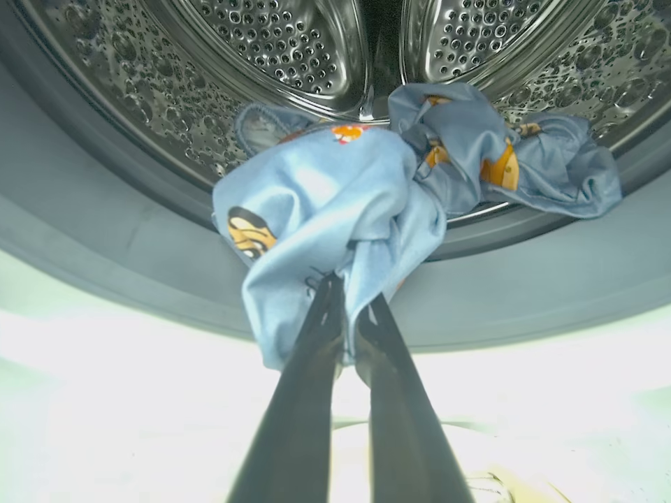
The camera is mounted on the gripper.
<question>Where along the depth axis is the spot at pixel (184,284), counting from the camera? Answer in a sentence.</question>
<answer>The distance from the camera to the spot at pixel (184,284) is 194 mm.</answer>
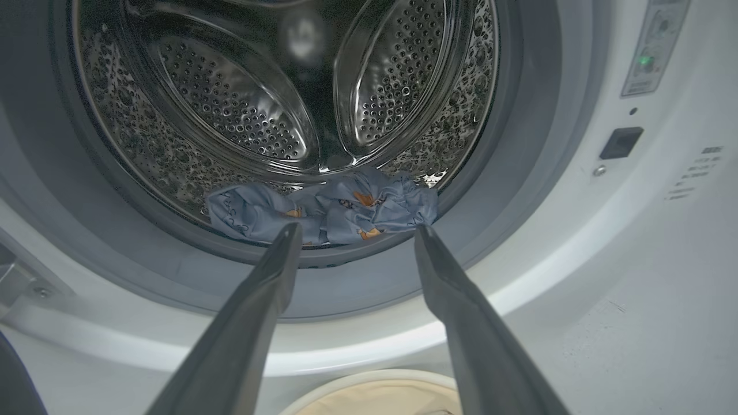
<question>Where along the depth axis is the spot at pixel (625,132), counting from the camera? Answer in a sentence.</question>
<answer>The distance from the camera to the spot at pixel (625,132) is 152 mm.</answer>
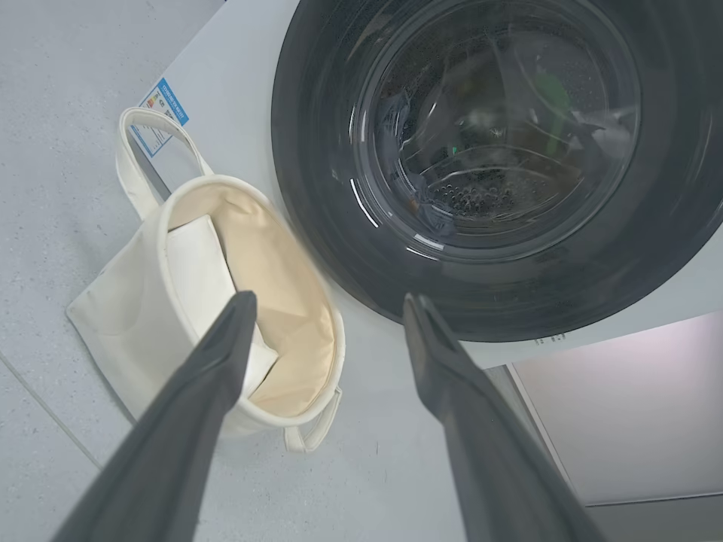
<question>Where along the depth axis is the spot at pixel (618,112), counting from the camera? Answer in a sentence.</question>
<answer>The distance from the camera to the spot at pixel (618,112) is 364 mm.</answer>
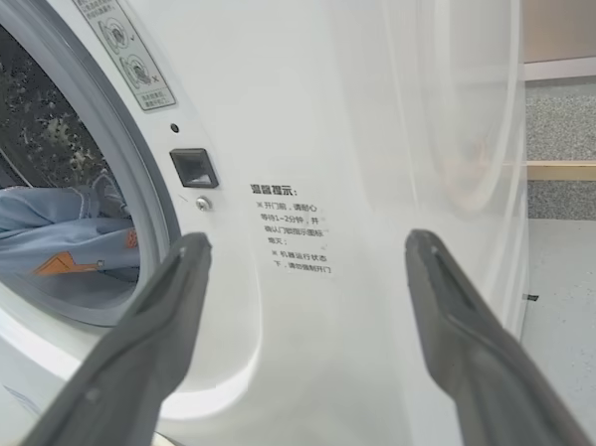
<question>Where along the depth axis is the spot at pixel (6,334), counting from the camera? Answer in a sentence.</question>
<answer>The distance from the camera to the spot at pixel (6,334) is 518 mm.</answer>
